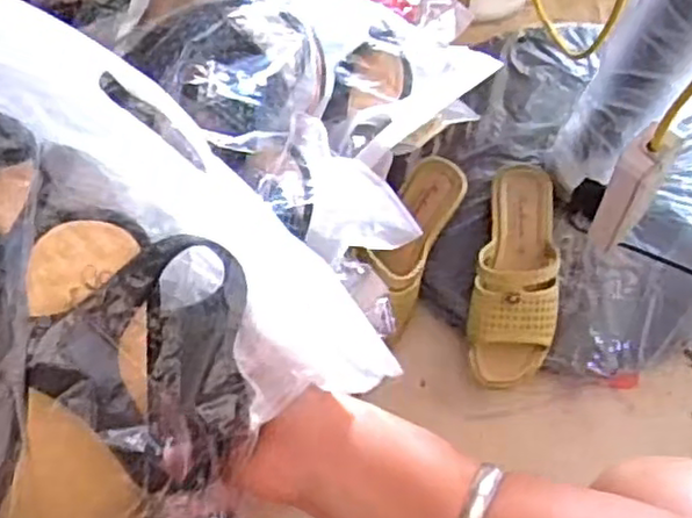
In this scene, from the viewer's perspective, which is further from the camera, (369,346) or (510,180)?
(510,180)

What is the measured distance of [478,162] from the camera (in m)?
0.873

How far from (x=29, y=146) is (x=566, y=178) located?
611 mm

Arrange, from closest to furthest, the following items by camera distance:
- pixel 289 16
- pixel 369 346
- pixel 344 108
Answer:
1. pixel 369 346
2. pixel 289 16
3. pixel 344 108

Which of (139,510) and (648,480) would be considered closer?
(139,510)

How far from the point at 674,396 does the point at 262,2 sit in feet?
2.035

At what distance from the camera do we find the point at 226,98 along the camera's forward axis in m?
0.414

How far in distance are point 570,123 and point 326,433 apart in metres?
0.557

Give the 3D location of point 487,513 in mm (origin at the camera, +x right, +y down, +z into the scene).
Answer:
(58, 105, 313)

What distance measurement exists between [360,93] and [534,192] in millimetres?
337

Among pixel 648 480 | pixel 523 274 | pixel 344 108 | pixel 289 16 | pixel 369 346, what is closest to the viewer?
pixel 369 346

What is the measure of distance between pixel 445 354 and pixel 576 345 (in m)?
0.138

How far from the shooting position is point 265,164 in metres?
0.421

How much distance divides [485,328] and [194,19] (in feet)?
1.511

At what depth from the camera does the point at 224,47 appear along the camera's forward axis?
42.4cm

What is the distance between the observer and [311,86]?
48.5 centimetres

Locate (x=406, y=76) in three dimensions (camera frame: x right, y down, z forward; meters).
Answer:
(0.046, -0.137, 0.571)

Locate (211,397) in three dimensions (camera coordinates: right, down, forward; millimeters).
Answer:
(-57, 59, 328)

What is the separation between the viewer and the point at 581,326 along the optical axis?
0.792 m

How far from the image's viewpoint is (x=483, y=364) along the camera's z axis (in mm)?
785

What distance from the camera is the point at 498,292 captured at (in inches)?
30.03

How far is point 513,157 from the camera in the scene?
2.922ft

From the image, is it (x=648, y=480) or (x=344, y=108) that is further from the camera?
(x=344, y=108)
